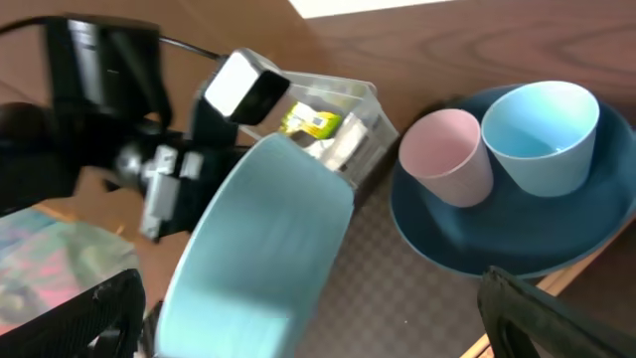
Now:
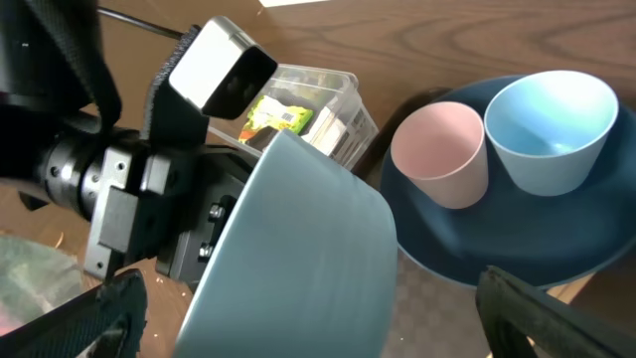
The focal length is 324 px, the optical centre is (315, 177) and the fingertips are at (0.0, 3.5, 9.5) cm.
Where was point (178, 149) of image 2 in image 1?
[209, 147]
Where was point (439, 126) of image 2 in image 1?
[443, 131]
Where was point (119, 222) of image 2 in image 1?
[165, 199]
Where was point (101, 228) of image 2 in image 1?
[152, 203]
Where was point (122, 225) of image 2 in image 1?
[167, 201]
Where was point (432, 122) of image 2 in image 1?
[437, 127]
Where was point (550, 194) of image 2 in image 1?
[549, 195]
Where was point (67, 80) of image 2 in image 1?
[137, 96]
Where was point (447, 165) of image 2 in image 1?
[447, 165]
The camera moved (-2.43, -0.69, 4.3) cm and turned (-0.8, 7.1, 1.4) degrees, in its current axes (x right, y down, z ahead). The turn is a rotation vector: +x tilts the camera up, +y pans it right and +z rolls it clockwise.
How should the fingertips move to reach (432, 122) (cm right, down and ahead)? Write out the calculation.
In image 1: (437, 127)
Lens distortion: small
Corrected for the turn = (437, 127) rotated by (0.8, -7.1, -1.4) degrees = (392, 122)
Disparity in x = 392 - 432 = -40 px
Pixels from centre = 392 - 315 = 77 px
Depth = (focal length * move right - pixels from centre * move ahead) / disparity = (324 * (-2.43) - 77 * 4.3) / (-40) = (-787.32 - 331.1) / (-40) = -1118.42 / (-40) = 28.0 cm
Right of the camera = (x - centre x) * depth / focal length = (432 - 315) * 28.0 / 324 = 10.1 cm
Down from the camera = (y - centre y) * depth / focal length = (122 - 177) * 28.0 / 324 = -4.8 cm
Offset = (right, down, depth) - fingertips = (10.1, -4.8, 28.0) - (0.0, 3.5, 9.5) = (10.1, -8.3, 18.5) cm
Would the fingertips close on that exact spot? no
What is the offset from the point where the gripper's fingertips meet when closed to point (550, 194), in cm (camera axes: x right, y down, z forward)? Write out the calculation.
In image 1: (549, 195)
Lens distortion: small
Corrected for the turn = (549, 195) rotated by (0.8, -7.1, -1.4) degrees = (493, 184)
Disparity in x = 493 - 550 = -57 px
Pixels from centre = 493 - 315 = 178 px
Depth = (focal length * move right - pixels from centre * move ahead) / disparity = (324 * (-2.43) - 178 * 4.3) / (-57) = (-787.32 - 765.4) / (-57) = -1552.72 / (-57) = 27.2 cm
Right of the camera ≈ 20.0 cm
Down from the camera ≈ 1.4 cm
Offset = (right, down, depth) - fingertips = (20.0, 1.4, 27.2) - (0.0, 3.5, 9.5) = (20.0, -2.1, 17.7) cm
Would the fingertips close on that exact spot? no
